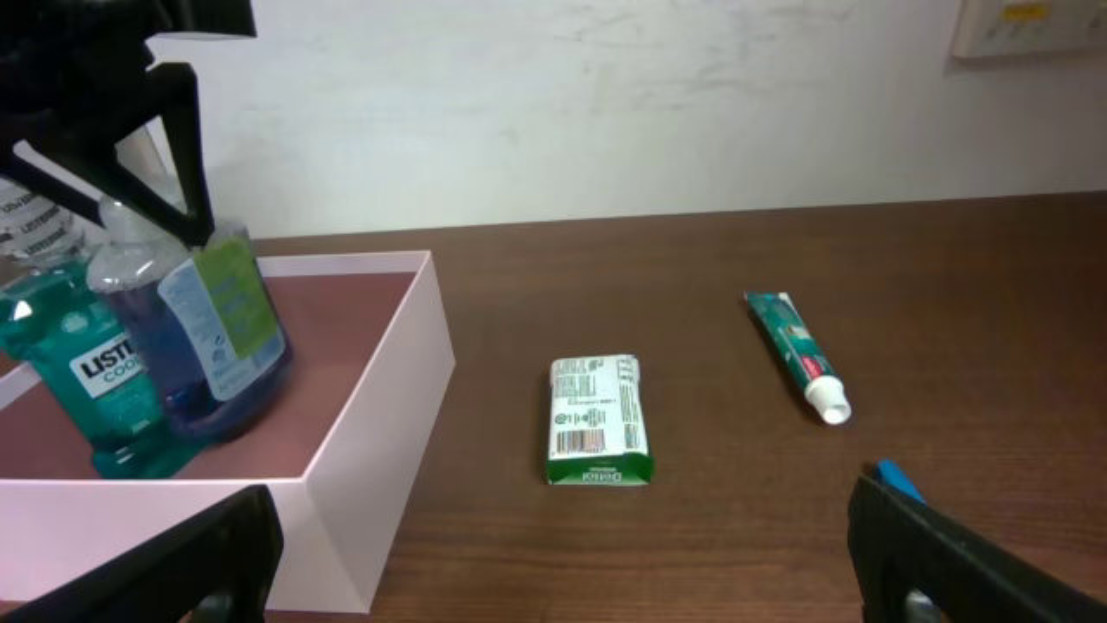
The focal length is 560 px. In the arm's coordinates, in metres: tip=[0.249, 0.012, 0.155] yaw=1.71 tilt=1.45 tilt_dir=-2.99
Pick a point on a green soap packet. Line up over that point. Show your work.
Green soap packet: pixel (597, 456)
Where the gripper would land: below the image
Gap right in the image: about 0.012 m
Gap up in the image: about 0.146 m
Image right, in the arm's axes = (cos(yaw), sin(yaw)) = (cos(1.71), sin(1.71)) = (-0.139, 0.990)
Image up, in the arm's axes = (-sin(yaw), cos(yaw)) = (-0.990, -0.139)
Move = gap right * image right + gap up * image up = 0.012 * (-0.139, 0.990) + 0.146 * (-0.990, -0.139) = (-0.146, -0.008) m
Target = tip + move = (0.249, 0.012) + (-0.146, -0.008) = (0.103, 0.004) m
Length of the move = sqrt((-0.146)^2 + (-0.008)^2) = 0.146 m
Lined up before moving (within 0.02 m)? 0.146 >= 0.02, so no
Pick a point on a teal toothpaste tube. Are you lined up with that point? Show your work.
Teal toothpaste tube: pixel (805, 360)
Where the gripper would land: below the image
Gap right in the image: about 0.147 m
Gap up in the image: about 0.222 m
Image right, in the arm's axes = (cos(yaw), sin(yaw)) = (cos(1.71), sin(1.71)) = (-0.139, 0.990)
Image up, in the arm's axes = (-sin(yaw), cos(yaw)) = (-0.990, -0.139)
Move = gap right * image right + gap up * image up = 0.147 * (-0.139, 0.990) + 0.222 * (-0.990, -0.139) = (-0.240, 0.115) m
Target = tip + move = (0.249, 0.012) + (-0.240, 0.115) = (0.009, 0.127) m
Length of the move = sqrt((-0.240)^2 + 0.115^2) = 0.266 m
Lined up (within 0.02 m)? 0.266 >= 0.02, so no
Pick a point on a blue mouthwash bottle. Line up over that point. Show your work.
Blue mouthwash bottle: pixel (185, 296)
Where the gripper would land: below the image
Gap right in the image: about -0.198 m
Gap up in the image: about 0.188 m
Image right, in the arm's axes = (cos(yaw), sin(yaw)) = (cos(1.71), sin(1.71)) = (-0.139, 0.990)
Image up, in the arm's axes = (-sin(yaw), cos(yaw)) = (-0.990, -0.139)
Move = gap right * image right + gap up * image up = -0.198 * (-0.139, 0.990) + 0.188 * (-0.990, -0.139) = (-0.159, -0.222) m
Target = tip + move = (0.249, 0.012) + (-0.159, -0.222) = (0.090, -0.210) m
Length of the move = sqrt((-0.159)^2 + (-0.222)^2) = 0.273 m
Lined up before moving (within 0.02 m)? 0.273 >= 0.02, so no
